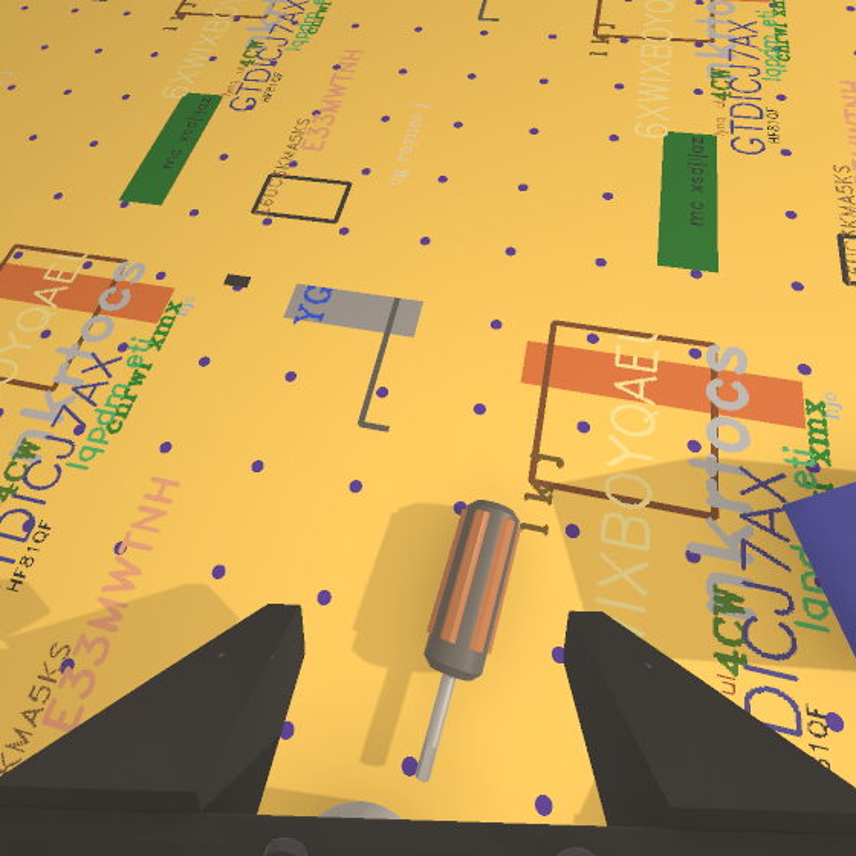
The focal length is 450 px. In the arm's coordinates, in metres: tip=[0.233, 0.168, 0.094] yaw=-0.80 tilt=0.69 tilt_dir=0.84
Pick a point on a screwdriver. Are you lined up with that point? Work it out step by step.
Screwdriver: at (468, 607)
Where the gripper would land, going straight down: (442, 622)
Gap right in the image ≈ 0.008 m
Gap up in the image ≈ 0.004 m
Image right, in the arm's axes = (cos(yaw), sin(yaw)) = (cos(-0.80), sin(-0.80)) = (0.697, -0.717)
Image up, in the arm's axes = (-sin(yaw), cos(yaw)) = (0.717, 0.697)
Move = gap right · image right + gap up · image up = 0.008 · (0.697, -0.717) + 0.004 · (0.717, 0.697) = (0.008, -0.003) m
Goal = tip + move = (0.233, 0.168) + (0.008, -0.003) = (0.241, 0.165) m
Length of the move = √(0.008² + (-0.003)²) = 0.009 m
Lined up (within 0.02 m)? 0.009 < 0.02, so yes
